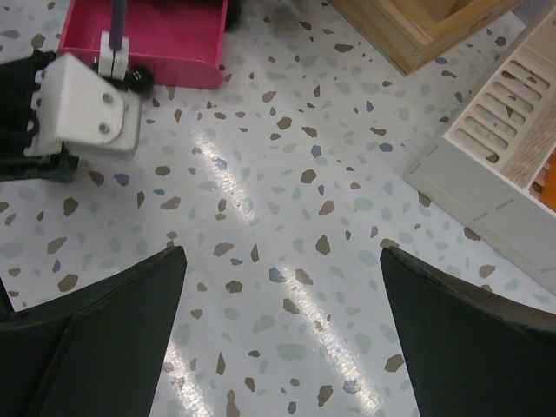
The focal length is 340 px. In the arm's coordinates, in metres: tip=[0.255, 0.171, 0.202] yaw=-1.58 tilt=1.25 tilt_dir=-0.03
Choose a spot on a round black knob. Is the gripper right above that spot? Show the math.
Round black knob: at (140, 80)
Where the gripper would land: (270, 306)
Offset right in the image ~ -0.144 m
Offset up in the image ~ 0.227 m
Image right, in the arm's axes = (cos(yaw), sin(yaw)) = (cos(-1.58), sin(-1.58)) = (-0.009, -1.000)
Image up, in the arm's axes = (-sin(yaw), cos(yaw)) = (1.000, -0.009)
Move = offset right * image right + offset up * image up = -0.144 * (-0.009, -1.000) + 0.227 * (1.000, -0.009) = (0.228, 0.142) m
Goal = tip + move = (0.255, 0.171) + (0.228, 0.142) = (0.483, 0.313) m
Length of the move = sqrt(0.228**2 + 0.142**2) = 0.269 m
Lined up (within 0.02 m)? 0.269 >= 0.02, so no
